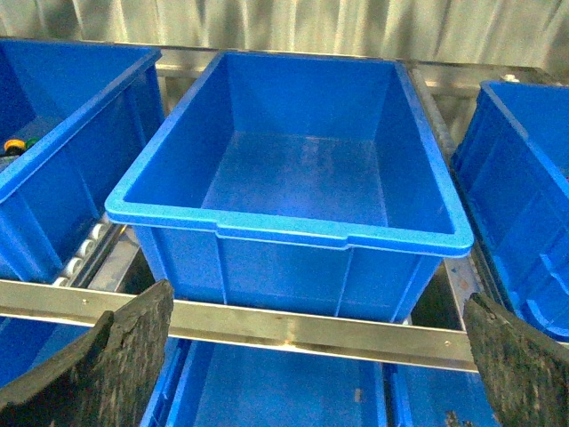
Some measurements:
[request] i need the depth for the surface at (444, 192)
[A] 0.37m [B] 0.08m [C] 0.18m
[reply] [A]
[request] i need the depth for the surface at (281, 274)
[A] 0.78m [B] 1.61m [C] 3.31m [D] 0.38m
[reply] [D]
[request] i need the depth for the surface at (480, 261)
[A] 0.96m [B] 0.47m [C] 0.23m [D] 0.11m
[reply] [B]
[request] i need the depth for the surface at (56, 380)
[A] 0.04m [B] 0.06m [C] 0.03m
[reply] [B]
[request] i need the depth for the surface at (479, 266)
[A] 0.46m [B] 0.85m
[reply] [A]
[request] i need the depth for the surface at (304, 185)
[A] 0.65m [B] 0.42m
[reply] [A]
